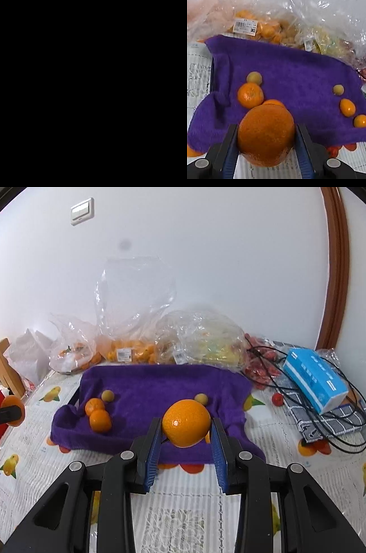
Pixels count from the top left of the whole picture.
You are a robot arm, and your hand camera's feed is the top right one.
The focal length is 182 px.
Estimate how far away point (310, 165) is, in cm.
7.7
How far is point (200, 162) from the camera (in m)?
0.076
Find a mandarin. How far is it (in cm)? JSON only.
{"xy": [250, 95], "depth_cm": 27.7}
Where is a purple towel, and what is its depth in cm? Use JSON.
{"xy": [299, 79], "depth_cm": 38.7}
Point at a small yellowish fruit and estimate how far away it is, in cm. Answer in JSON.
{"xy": [254, 78], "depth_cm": 31.6}
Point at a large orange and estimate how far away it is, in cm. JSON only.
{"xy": [266, 135], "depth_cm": 10.1}
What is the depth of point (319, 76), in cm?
41.7
